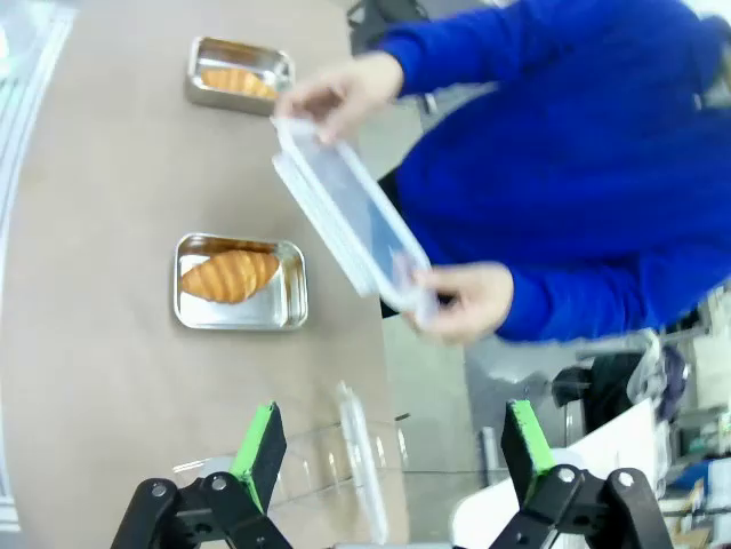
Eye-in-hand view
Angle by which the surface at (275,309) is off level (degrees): 2°
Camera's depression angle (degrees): 53°
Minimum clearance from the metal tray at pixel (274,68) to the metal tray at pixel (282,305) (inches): 9.5 in
